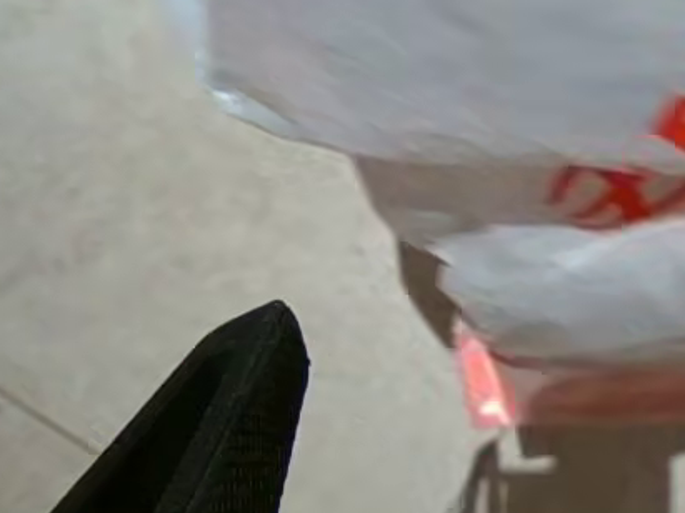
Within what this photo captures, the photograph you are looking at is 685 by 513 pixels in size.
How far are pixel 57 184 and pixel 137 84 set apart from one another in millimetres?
56

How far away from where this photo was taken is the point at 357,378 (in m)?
0.487

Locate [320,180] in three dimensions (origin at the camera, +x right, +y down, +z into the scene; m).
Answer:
(-0.007, -0.032, 0.499)

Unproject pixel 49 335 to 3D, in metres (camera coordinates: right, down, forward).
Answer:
(-0.124, 0.037, 0.520)

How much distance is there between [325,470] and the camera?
1.596 feet

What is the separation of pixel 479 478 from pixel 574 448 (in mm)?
44

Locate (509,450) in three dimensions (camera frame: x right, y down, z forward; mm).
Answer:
(72, 85, 468)

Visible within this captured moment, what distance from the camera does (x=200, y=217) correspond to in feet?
1.672

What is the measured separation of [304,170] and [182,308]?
0.265 ft

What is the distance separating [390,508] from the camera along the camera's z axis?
47.9 centimetres

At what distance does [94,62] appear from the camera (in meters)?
0.526

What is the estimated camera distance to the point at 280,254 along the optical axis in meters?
0.500

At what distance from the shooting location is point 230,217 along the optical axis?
507 millimetres

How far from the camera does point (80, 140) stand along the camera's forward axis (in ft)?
1.720

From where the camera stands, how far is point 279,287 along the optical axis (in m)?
0.498
